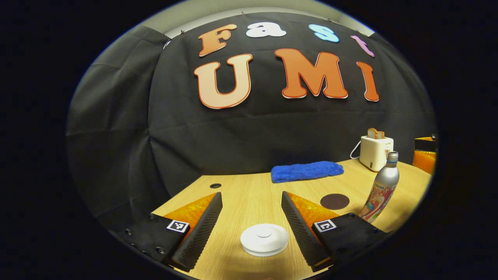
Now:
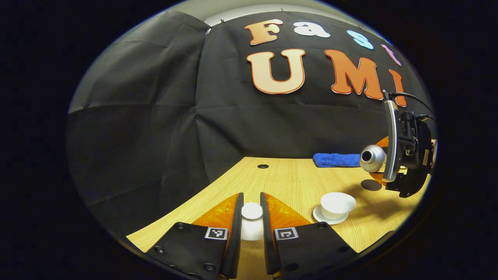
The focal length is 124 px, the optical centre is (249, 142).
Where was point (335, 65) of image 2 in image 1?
[286, 66]
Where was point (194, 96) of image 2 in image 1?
[147, 117]
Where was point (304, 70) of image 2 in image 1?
[250, 77]
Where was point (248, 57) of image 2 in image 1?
[195, 71]
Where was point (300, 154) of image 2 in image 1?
[258, 169]
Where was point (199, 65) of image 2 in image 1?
[152, 84]
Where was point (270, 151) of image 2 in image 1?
[226, 168]
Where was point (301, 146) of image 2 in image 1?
[256, 161]
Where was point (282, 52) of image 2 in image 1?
[228, 60]
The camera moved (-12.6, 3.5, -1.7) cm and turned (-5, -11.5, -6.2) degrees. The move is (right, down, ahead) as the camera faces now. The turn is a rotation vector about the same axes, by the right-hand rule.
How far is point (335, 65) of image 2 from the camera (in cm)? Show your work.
In image 1: (286, 66)
Lens distortion: too large to triangulate
Depth ≈ 39.5 cm
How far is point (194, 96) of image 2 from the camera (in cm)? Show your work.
In image 1: (147, 117)
Lens distortion: too large to triangulate
Depth ≈ 62.4 cm
